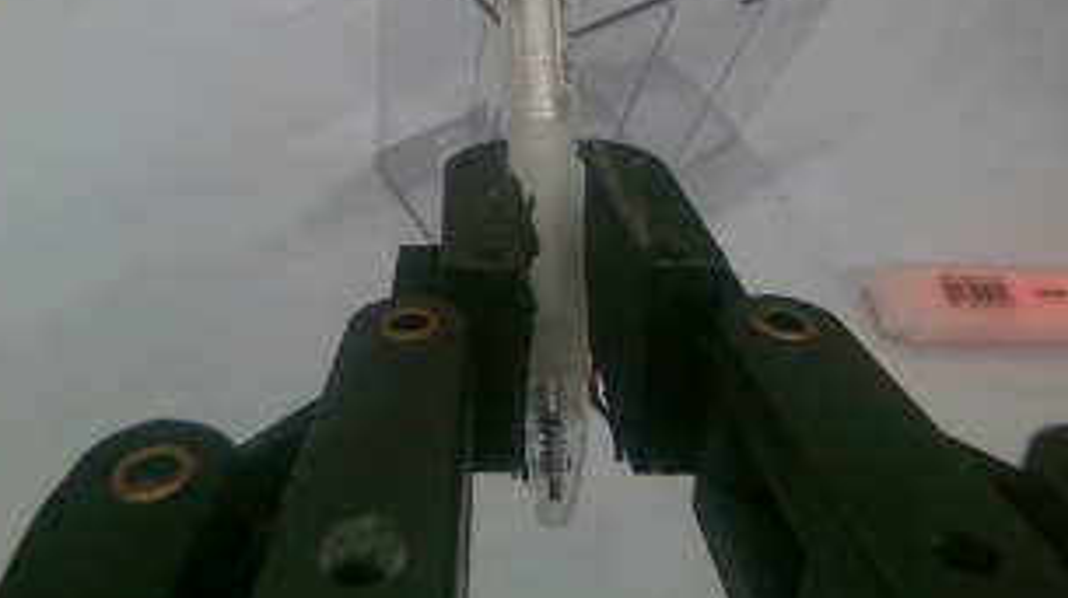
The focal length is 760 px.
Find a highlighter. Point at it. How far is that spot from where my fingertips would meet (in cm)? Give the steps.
Where the fingertips would meet: at (537, 209), depth ≈ 11.2 cm
Highlighter: at (950, 305), depth ≈ 23.3 cm
Ahead = object depth − fingertip depth = 23.3 − 11.2 = 12.1 cm
Right of the fingertips ≈ 13.8 cm
Down from the fingertips ≈ 3.2 cm
Straight-line distance = √(ahead² + right² + down²) = √(12.1² + 13.8² + 3.2²) = 18.6 cm
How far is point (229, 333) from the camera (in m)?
0.216
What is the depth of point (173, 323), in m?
0.216
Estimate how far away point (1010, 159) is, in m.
0.296
